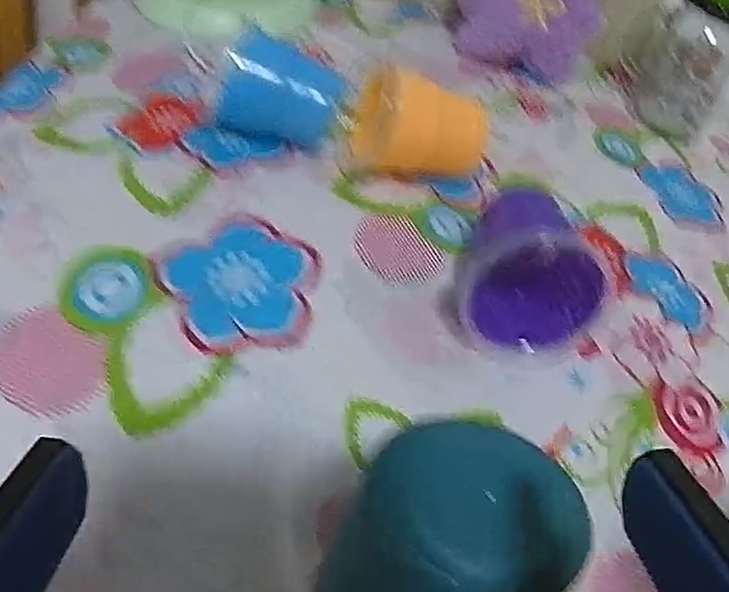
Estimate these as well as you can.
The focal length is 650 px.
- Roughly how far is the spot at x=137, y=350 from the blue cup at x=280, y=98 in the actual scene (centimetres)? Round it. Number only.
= 18
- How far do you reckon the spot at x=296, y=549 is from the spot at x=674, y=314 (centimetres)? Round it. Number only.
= 28
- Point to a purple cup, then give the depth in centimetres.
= x=530, y=283, 36 cm
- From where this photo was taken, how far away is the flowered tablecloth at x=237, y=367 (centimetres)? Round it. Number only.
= 30
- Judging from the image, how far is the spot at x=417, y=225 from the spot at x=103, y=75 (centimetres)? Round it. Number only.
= 26
